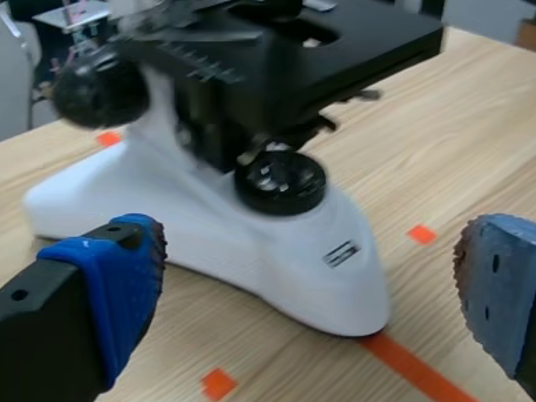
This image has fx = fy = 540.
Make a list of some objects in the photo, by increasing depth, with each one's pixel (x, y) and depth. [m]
- orange tape: [217, 383], 0.347 m
- orange tape: [421, 233], 0.453 m

